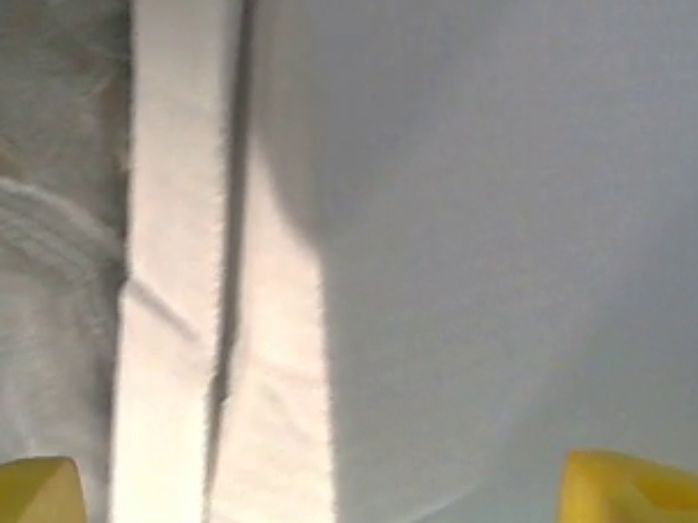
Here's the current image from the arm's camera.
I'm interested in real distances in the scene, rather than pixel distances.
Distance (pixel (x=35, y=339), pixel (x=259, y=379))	44 mm
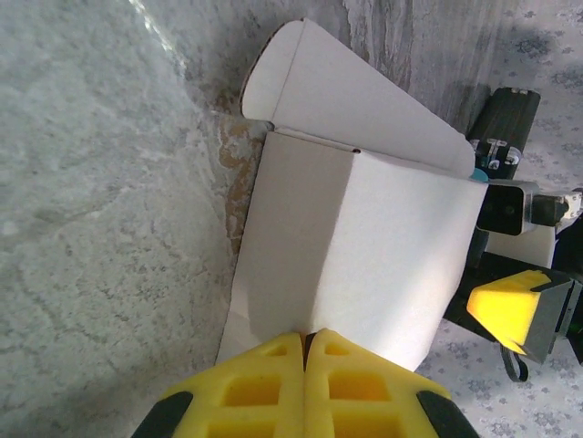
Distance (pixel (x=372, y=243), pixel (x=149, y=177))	60 mm
